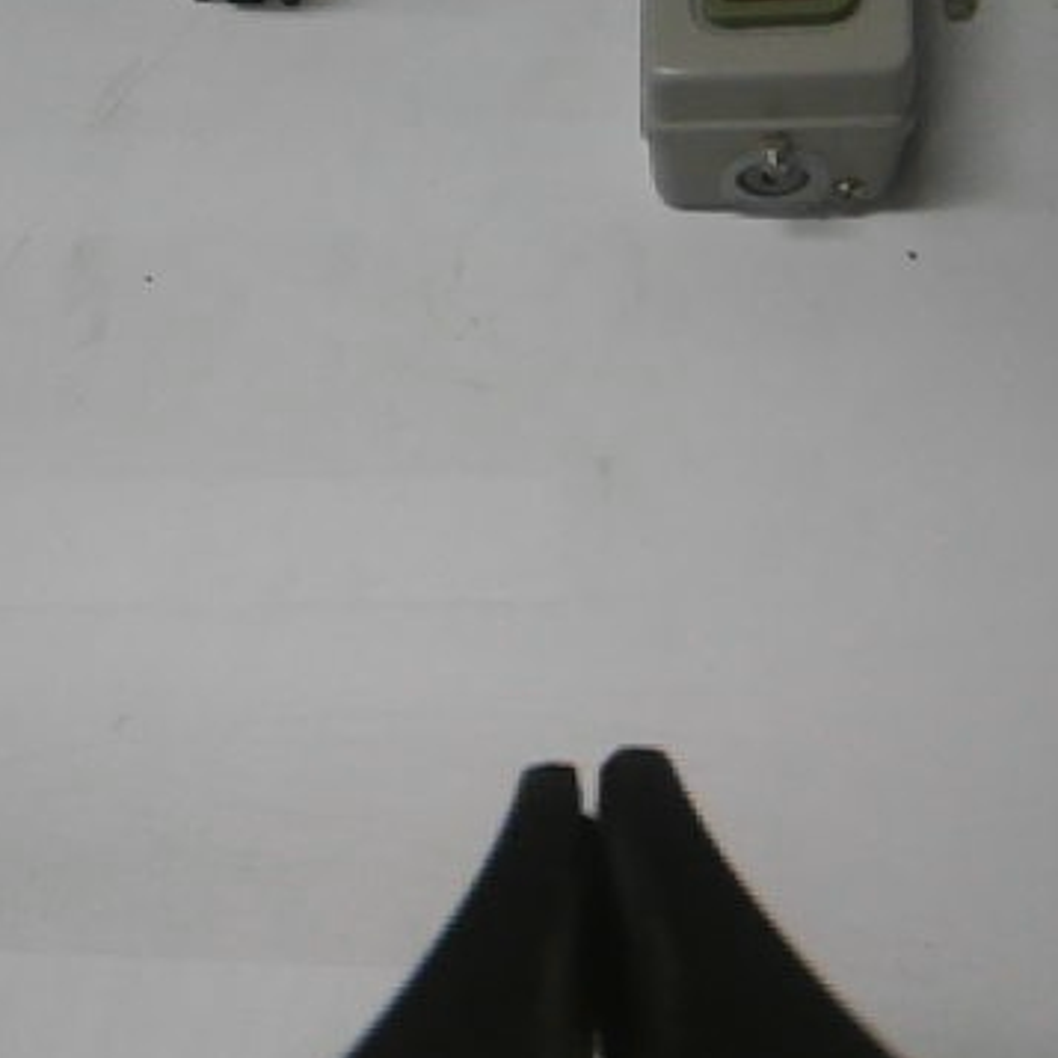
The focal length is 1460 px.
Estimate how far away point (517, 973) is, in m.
0.081
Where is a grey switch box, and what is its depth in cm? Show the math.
Location: (780, 40)
Endpoints: (644, 4), (911, 4)
Size in pixels = 911 - 644 = 267 px
Physical size ≈ 5.7 cm
Distance = focal length · physical size / size in pixels = 1460 · 5.7 / 267 = 31.2 cm
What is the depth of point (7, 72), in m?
0.389
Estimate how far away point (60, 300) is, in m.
0.358
